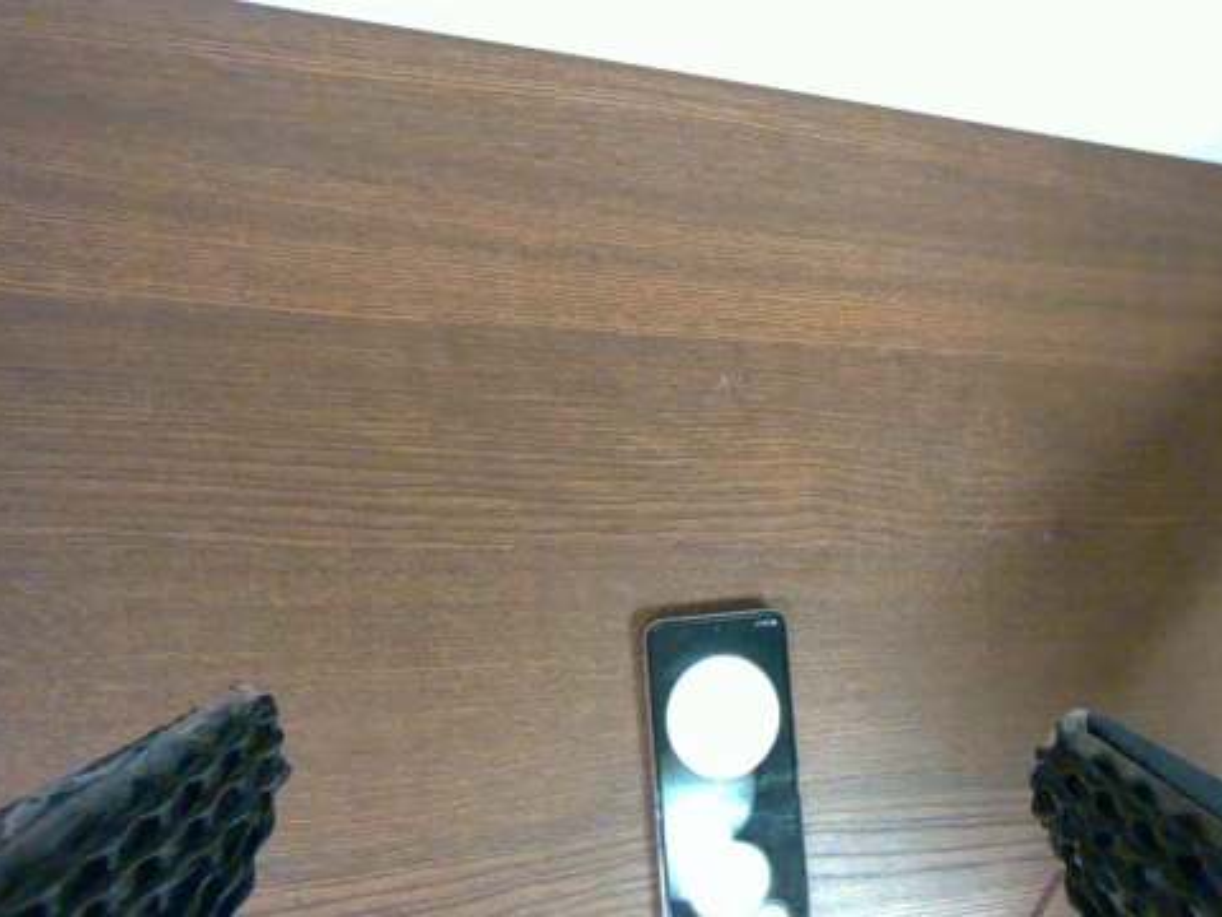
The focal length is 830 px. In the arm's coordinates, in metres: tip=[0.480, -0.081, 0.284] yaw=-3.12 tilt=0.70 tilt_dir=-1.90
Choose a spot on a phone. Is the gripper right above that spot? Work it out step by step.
Phone: at (714, 653)
Where the gripper would land: (490, 654)
Gap right in the image ≈ 0.103 m
Gap up in the image ≈ 0.001 m
Image right, in the arm's axes = (cos(yaw), sin(yaw)) = (cos(-3.12), sin(-3.12)) = (-1.000, -0.022)
Image up, in the arm's axes = (-sin(yaw), cos(yaw)) = (0.022, -1.000)
Move = gap right × image right + gap up × image up = 0.103 × (-1.000, -0.022) + 0.001 × (0.022, -1.000) = (-0.103, -0.003) m
Target = tip + move = (0.480, -0.081) + (-0.103, -0.003) = (0.377, -0.084) m
Distance to move = √((-0.103)² + (-0.003)²) = 0.103 m
Lined up (within 0.02 m)? 0.103 ≥ 0.02, so no
